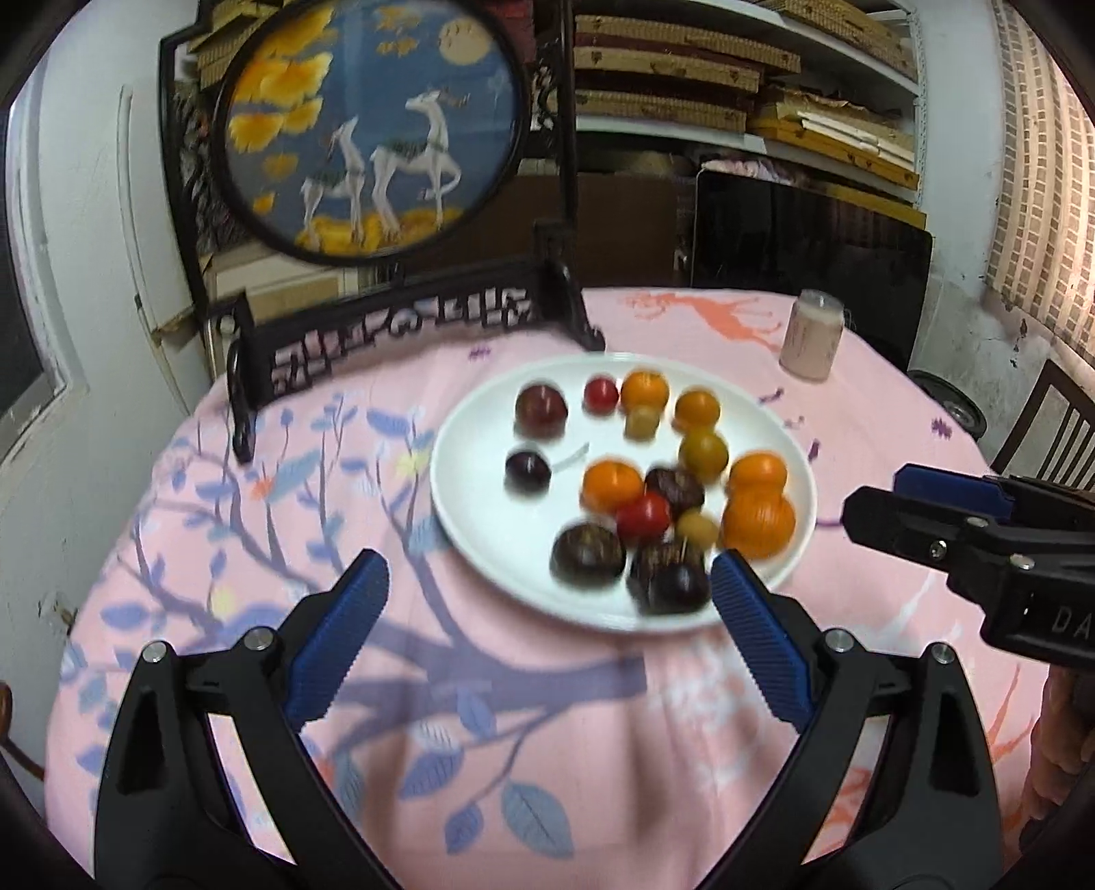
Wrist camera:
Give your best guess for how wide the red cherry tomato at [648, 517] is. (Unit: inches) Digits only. 1.2
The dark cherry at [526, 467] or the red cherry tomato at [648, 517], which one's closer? red cherry tomato
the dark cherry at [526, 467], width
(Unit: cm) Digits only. 2.9
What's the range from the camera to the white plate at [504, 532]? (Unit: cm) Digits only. 24.8
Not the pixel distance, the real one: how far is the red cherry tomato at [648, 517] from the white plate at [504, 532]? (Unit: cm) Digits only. 8.6
